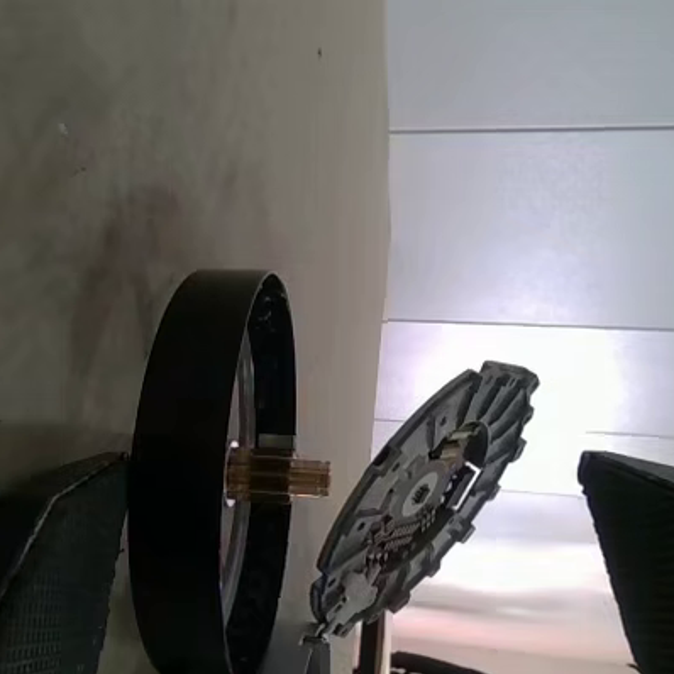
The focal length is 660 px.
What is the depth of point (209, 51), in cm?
14.5
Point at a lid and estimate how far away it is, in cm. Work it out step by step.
Pixel: (412, 507)
Opposite edges: (332, 632), (509, 366)
Apparent size = √((509 - 332)² + (632 - 366)²) = 320 px
Actual size ≈ 8.8 cm
Distance = focal length · actual size / apparent size = 660 · 8.8 / 320 = 18.2 cm
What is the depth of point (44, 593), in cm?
7.2
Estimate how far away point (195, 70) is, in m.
0.137
